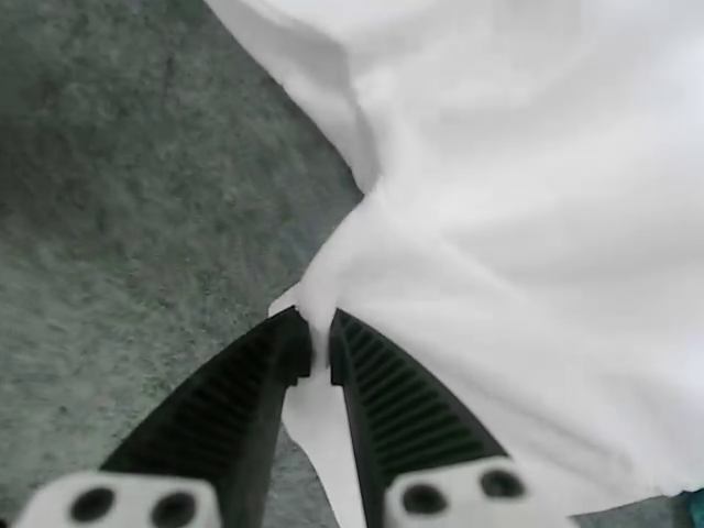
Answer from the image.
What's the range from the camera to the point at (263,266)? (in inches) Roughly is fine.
5 in
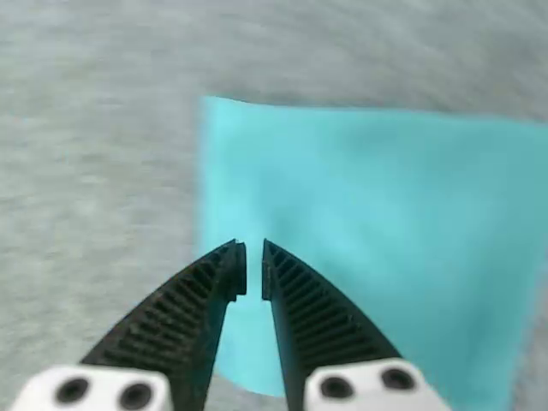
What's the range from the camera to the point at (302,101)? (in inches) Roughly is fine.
8 in
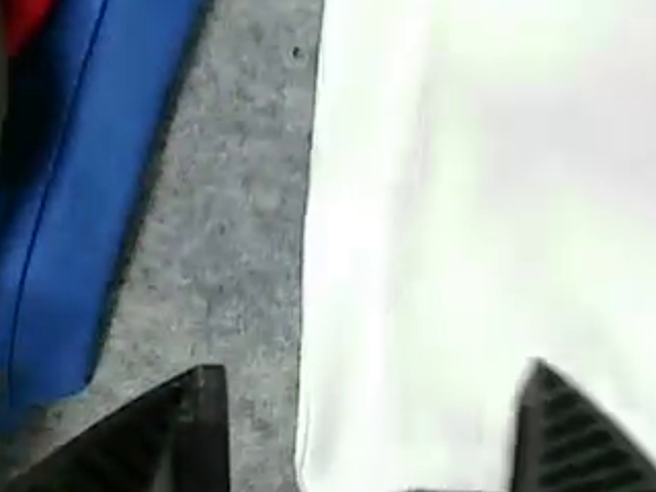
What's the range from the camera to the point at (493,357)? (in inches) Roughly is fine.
8 in
